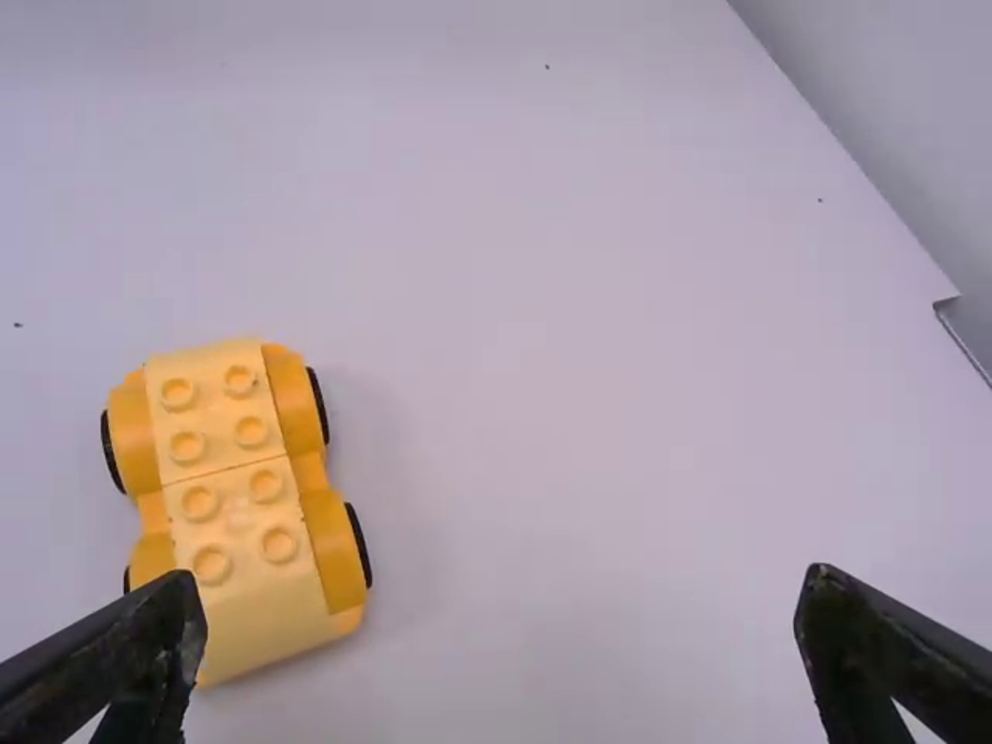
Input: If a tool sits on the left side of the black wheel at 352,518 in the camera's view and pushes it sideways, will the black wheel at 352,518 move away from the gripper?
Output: no
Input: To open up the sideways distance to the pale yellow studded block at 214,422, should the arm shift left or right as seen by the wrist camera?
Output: right
